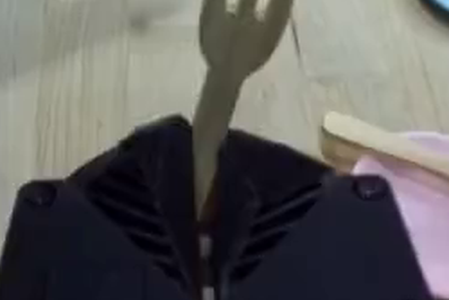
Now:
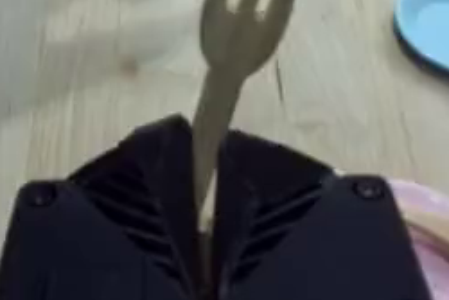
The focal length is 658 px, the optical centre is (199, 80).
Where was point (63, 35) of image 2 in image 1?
out of view
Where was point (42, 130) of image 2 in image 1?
[50, 88]
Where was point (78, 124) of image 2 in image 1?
[87, 82]
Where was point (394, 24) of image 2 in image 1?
out of view
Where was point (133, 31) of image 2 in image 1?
out of view
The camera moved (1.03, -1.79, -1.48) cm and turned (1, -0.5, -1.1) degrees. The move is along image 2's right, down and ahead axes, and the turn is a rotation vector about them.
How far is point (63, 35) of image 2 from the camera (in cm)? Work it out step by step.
Same point in image 1: out of view, so can't triangulate
Depth ≈ 38.6 cm
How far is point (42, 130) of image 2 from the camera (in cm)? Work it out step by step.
Same point in image 1: (50, 88)
Lens distortion: small
Corrected for the turn = (50, 88) rotated by (-1, 0.5, 1.1) degrees = (56, 97)
Disparity in y = 97 − 130 = -33 px
Pixels from centre = 97 − 80 = 17 px
Depth = (focal length × move down − pixels from centre × move ahead) / disparity = (658 × (-1.79) − 17 × (-1.48)) / (-33) = (-1177.82 − (-25.16)) / (-33) = -1152.66 / (-33) = 34.9 cm
